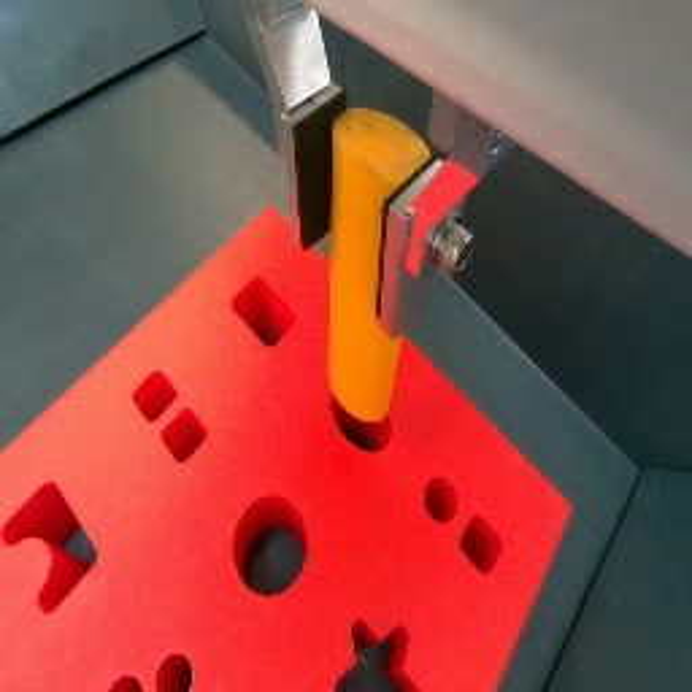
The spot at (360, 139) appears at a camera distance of 12.8 cm.
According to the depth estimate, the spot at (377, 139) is 12.9 cm from the camera.
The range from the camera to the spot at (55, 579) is 19.5 cm.
